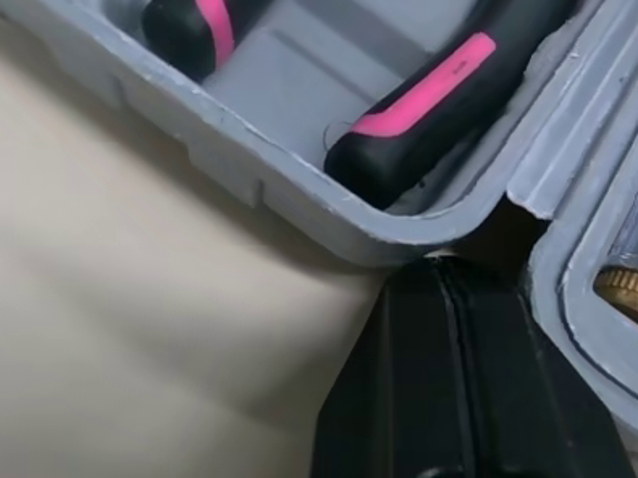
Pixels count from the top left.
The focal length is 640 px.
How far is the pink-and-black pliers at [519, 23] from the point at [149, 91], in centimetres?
5.4

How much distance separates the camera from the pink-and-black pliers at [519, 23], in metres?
0.091

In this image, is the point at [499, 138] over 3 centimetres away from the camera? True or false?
true

